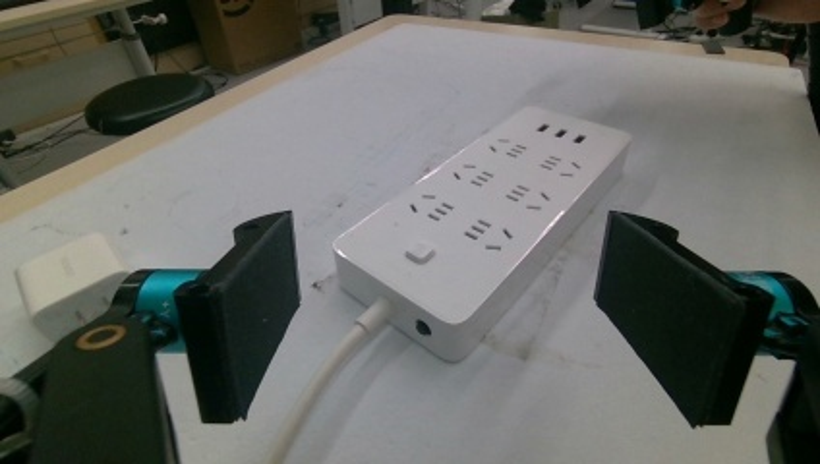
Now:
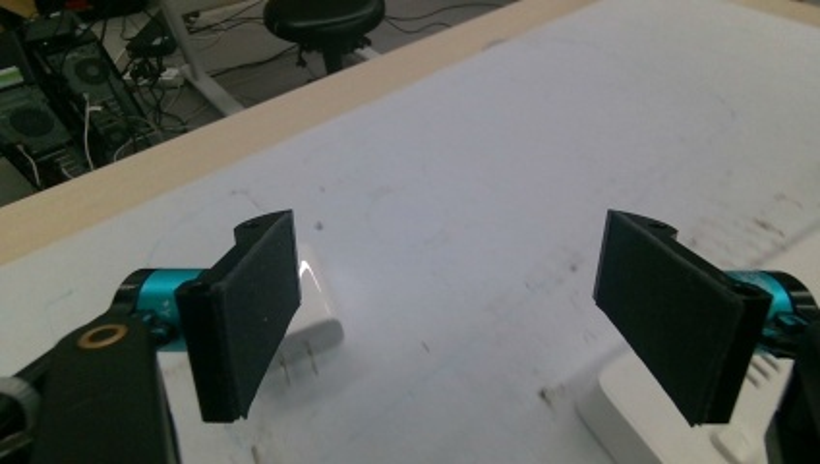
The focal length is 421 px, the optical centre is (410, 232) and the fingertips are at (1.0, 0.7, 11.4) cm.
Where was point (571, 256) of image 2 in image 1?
[338, 198]
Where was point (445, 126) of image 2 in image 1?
[239, 141]
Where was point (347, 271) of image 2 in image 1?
[149, 254]
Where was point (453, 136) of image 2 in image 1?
[245, 146]
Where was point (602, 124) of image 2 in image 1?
[364, 115]
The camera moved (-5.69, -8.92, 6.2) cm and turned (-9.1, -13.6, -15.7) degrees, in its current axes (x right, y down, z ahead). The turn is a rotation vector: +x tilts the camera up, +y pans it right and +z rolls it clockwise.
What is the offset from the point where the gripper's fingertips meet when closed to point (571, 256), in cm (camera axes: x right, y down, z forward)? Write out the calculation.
In image 1: (338, 198)
Lens distortion: small
Corrected for the turn = (338, 198) rotated by (9.1, 13.6, 15.7) degrees = (458, 125)
Parallax in y = 125 - 256 = -131 px
Pixels from centre = 125 - 232 = -107 px
Depth = (focal length * move down - pixels from centre * move ahead) / parallax = (421 * (-8.92) - (-107) * 6.2) / (-131) = (-3755.32 - (-663.4)) / (-131) = -3091.92 / (-131) = 23.6 cm
Right of the camera = (x - centre x) * depth / focal length = (571 - 410) * 23.6 / 421 = 9.0 cm
Down from the camera = (y - centre y) * depth / focal length = (256 - 232) * 23.6 / 421 = 1.3 cm
Offset = (right, down, depth) - fingertips = (9.0, 1.3, 23.6) - (1.0, 0.7, 11.4) = (8.0, 0.6, 12.2) cm
Between the fingers? no
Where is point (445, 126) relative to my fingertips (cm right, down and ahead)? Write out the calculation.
In image 1: (239, 141)
Lens distortion: small
Corrected for the turn = (239, 141) rotated by (9.1, 13.6, 15.7) degrees = (379, 46)
Parallax in y = 46 - 126 = -80 px
Pixels from centre = 46 - 232 = -186 px
Depth = (focal length * move down - pixels from centre * move ahead) / parallax = (421 * (-8.92) - (-186) * 6.2) / (-80) = (-3755.32 - (-1153.2)) / (-80) = -2602.12 / (-80) = 32.5 cm
Right of the camera = (x - centre x) * depth / focal length = (445 - 410) * 32.5 / 421 = 2.7 cm
Down from the camera = (y - centre y) * depth / focal length = (126 - 232) * 32.5 / 421 = -8.2 cm
Offset = (right, down, depth) - fingertips = (2.7, -8.2, 32.5) - (1.0, 0.7, 11.4) = (1.7, -8.9, 21.1) cm
Between the fingers? no
